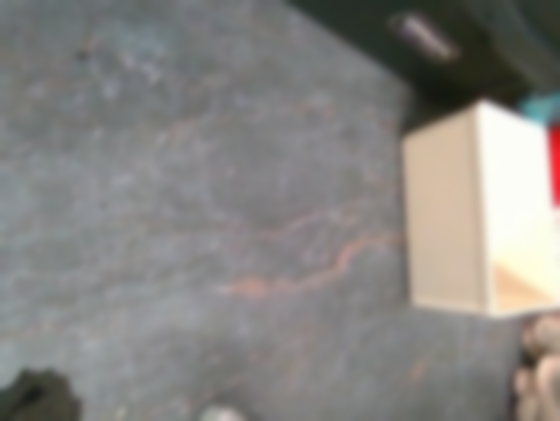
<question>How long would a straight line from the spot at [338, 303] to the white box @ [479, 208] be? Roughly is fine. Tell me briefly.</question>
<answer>Around 113mm, point to point.</answer>
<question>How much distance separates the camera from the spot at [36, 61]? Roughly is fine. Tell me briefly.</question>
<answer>239mm from the camera.</answer>
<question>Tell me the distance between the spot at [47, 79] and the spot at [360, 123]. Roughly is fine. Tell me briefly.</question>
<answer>Estimated: 208mm.</answer>
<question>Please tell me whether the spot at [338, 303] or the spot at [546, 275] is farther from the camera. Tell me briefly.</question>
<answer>That would be the spot at [546, 275].</answer>
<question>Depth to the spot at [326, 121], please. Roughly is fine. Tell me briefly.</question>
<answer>I'd say 349mm.</answer>
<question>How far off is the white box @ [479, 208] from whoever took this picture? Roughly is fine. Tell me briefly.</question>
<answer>The camera is 333mm from the white box @ [479, 208].</answer>
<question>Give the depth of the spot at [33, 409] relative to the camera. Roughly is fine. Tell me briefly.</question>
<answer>Its depth is about 85mm.</answer>
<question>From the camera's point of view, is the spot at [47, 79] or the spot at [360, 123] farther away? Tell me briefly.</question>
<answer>Looks like the spot at [360, 123].</answer>
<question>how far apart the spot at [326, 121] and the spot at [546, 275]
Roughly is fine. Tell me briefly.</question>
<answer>Roughly 212mm.</answer>
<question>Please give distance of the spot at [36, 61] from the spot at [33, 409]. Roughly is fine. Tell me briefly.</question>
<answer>About 194mm, straight-line.</answer>
